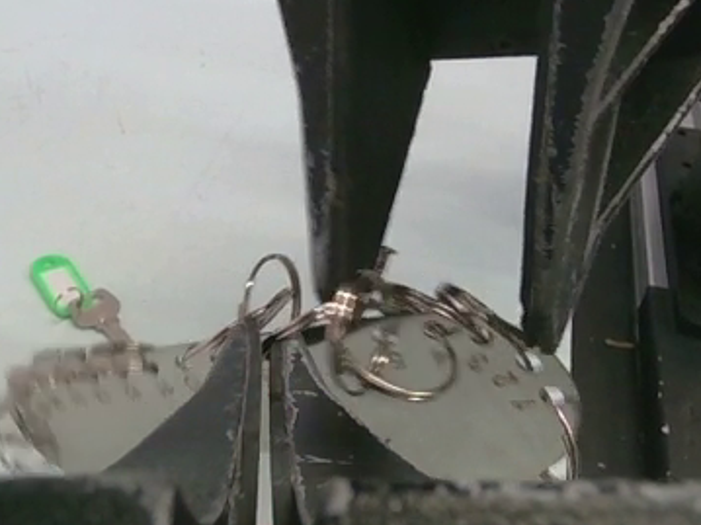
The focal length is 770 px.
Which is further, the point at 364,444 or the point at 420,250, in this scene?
the point at 420,250

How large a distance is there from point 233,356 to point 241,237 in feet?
1.051

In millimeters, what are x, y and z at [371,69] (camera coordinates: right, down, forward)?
(4, -37, 145)

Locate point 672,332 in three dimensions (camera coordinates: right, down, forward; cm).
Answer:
(16.7, 3.7, 41.6)

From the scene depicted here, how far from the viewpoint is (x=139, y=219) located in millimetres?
441

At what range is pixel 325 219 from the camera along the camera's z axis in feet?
0.448

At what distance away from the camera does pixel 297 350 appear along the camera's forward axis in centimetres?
12.7

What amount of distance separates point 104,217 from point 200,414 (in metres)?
0.368

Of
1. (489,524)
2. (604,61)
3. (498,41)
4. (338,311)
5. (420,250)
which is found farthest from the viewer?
(420,250)

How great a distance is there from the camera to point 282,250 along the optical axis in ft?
1.422

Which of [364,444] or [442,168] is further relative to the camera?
[442,168]

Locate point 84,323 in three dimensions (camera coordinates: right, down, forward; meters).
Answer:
(-0.134, 0.031, 0.375)

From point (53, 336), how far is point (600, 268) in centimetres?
31.5

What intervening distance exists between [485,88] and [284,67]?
0.507 feet

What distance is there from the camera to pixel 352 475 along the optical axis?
0.079 m

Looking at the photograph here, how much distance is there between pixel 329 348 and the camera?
0.138 m

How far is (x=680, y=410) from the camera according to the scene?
37.8cm

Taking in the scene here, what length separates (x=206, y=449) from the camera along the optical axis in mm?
85

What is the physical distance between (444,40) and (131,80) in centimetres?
42.5

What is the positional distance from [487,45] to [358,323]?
79mm

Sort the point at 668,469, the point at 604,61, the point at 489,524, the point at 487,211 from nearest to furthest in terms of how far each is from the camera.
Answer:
the point at 489,524 < the point at 604,61 < the point at 668,469 < the point at 487,211

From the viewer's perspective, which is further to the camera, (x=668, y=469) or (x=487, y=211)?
(x=487, y=211)

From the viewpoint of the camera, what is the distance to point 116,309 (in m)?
0.384
